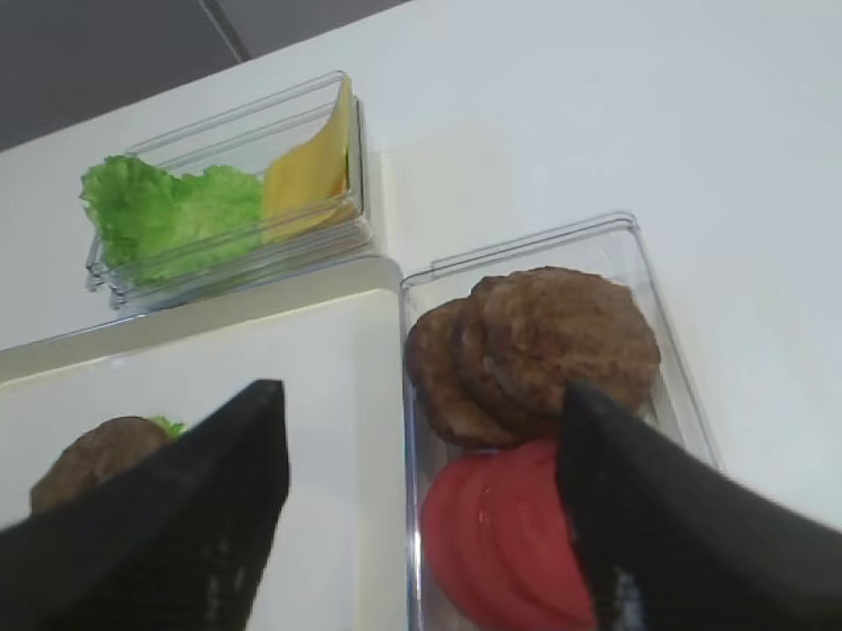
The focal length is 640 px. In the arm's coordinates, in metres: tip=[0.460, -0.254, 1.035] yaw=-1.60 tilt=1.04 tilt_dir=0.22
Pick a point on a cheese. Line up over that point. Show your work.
Cheese: at (309, 171)
Where the gripper would land: (608, 608)
Gap right in the image ≈ -0.159 m
Gap up in the image ≈ 0.291 m
Image right, in the arm's axes = (cos(yaw), sin(yaw)) = (cos(-1.60), sin(-1.60)) = (-0.029, -1.000)
Image up, in the arm's axes = (-sin(yaw), cos(yaw)) = (1.000, -0.029)
Move = gap right × image right + gap up × image up = -0.159 × (-0.029, -1.000) + 0.291 × (1.000, -0.029) = (0.296, 0.151) m
Target = tip + move = (0.460, -0.254) + (0.296, 0.151) = (0.756, -0.103) m
Length of the move = √(0.296² + 0.151²) = 0.332 m
Lined up before the move (within 0.02 m)? 0.332 ≥ 0.02, so no
